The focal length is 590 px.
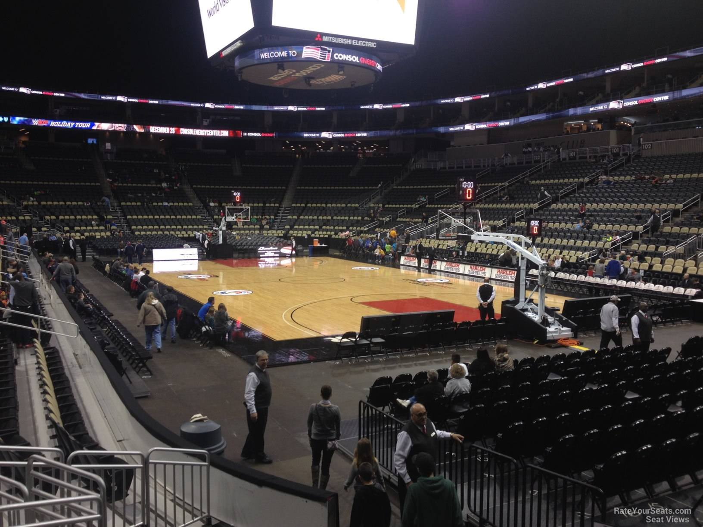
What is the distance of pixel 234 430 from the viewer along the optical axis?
27.7ft

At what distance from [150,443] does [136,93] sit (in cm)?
4966

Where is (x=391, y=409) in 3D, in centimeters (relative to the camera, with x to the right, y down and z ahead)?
(59, 212, 852)

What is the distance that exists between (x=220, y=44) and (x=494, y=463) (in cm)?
2682

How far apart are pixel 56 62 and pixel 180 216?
1680 cm

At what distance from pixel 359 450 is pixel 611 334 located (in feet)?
30.9

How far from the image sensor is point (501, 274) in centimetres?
2547

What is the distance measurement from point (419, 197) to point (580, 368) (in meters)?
35.8

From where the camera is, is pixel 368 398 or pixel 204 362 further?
pixel 204 362

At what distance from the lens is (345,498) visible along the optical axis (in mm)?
6238

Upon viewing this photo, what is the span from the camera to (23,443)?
17.4 ft

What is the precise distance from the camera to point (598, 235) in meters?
27.6

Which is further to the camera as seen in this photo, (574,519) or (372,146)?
(372,146)

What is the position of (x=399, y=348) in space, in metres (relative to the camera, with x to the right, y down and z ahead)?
(1.11, 2.00, 13.68)

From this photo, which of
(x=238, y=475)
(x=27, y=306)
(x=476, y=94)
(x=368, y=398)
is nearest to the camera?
(x=238, y=475)

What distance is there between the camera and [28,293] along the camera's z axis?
39.6 ft

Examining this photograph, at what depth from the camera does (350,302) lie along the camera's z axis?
2022 cm

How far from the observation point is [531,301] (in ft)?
52.1

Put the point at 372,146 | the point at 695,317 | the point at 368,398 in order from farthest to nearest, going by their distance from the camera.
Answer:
the point at 372,146 > the point at 695,317 > the point at 368,398

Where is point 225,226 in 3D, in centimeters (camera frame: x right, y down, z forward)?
(-830, -243, 3872)

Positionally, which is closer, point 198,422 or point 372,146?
point 198,422

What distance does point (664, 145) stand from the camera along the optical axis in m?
35.8

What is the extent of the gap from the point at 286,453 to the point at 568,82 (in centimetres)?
3747
